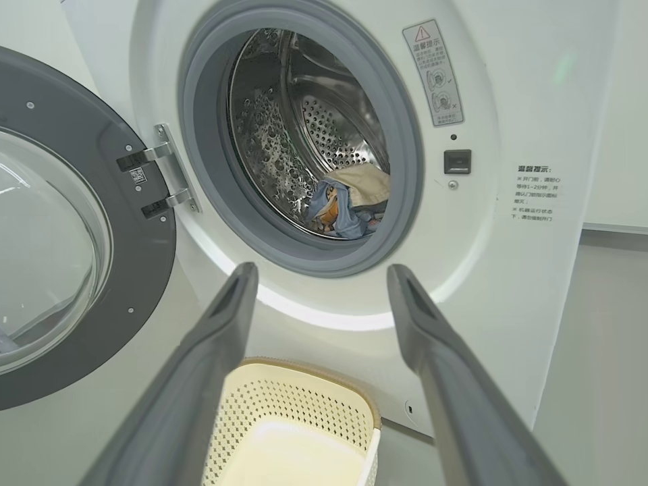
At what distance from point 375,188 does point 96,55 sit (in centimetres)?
38.0

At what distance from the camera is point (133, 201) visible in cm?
40.9

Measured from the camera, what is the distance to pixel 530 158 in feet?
0.752

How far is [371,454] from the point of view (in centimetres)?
35.6

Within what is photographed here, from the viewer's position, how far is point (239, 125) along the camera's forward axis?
0.570m

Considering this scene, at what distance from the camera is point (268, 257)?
453 mm

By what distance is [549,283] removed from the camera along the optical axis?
0.271 meters

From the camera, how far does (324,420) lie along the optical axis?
0.518 meters

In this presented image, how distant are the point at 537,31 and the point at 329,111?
48.7cm

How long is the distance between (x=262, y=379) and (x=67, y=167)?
40.0 cm

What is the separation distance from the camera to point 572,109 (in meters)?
0.205

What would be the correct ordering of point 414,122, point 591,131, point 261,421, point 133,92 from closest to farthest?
point 591,131 < point 414,122 < point 133,92 < point 261,421

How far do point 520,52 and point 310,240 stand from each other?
328mm

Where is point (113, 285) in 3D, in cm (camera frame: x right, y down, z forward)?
(-27.4, 5.6, 41.5)

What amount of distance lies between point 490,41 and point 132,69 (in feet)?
1.201

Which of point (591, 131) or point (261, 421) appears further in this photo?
point (261, 421)

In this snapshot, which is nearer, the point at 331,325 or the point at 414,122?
the point at 414,122

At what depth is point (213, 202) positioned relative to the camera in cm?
44.6

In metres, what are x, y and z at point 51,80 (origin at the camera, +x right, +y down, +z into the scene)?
(-0.291, -0.174, 0.330)

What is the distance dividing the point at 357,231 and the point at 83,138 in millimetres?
344

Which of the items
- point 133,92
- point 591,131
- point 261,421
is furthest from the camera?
point 261,421

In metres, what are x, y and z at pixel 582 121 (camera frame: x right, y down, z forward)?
(0.158, -0.074, 0.206)

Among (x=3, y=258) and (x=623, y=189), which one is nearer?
(x=3, y=258)
